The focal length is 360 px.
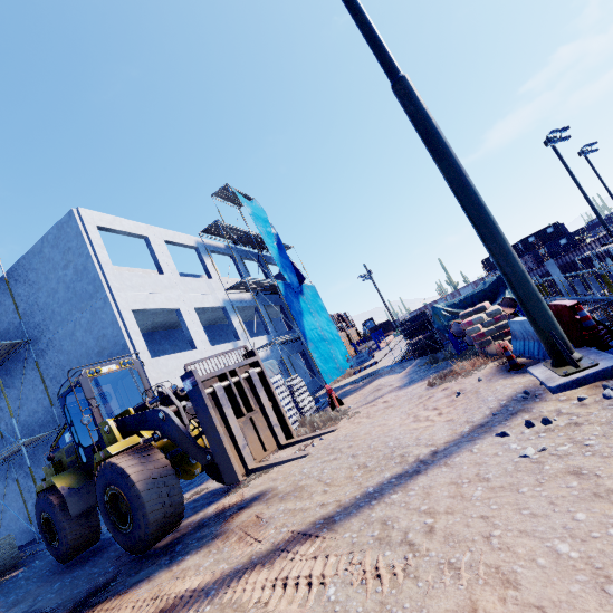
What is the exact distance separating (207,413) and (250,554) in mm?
2339

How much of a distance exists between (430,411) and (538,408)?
267 centimetres

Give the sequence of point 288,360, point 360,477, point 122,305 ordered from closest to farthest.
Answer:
point 360,477
point 122,305
point 288,360

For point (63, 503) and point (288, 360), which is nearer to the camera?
point (63, 503)

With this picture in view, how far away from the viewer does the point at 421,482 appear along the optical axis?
4508 millimetres

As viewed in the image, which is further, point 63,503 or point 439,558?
point 63,503

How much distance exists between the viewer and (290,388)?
44.7 ft

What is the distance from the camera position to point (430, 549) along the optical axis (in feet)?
10.4

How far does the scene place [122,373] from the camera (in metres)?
10.4

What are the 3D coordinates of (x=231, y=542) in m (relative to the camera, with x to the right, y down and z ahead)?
(-1.17, 3.65, 5.34)

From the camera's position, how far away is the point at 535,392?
5.61m

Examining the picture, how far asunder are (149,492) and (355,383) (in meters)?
13.0

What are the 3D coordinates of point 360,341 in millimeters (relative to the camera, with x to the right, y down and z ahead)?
(6118, 4149, 41933)

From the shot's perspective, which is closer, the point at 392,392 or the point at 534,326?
the point at 534,326

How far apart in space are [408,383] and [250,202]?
68.6 feet

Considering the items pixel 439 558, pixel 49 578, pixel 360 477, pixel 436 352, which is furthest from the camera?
pixel 436 352

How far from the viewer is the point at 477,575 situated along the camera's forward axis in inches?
105

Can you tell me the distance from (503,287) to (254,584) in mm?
10497

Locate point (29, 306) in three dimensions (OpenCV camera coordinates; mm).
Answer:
(-12413, 32, 15304)

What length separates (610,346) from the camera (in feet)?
20.3

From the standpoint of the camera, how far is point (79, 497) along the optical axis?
8.63 m

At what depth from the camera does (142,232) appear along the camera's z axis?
17.2 meters

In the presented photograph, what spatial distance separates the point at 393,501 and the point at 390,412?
502cm
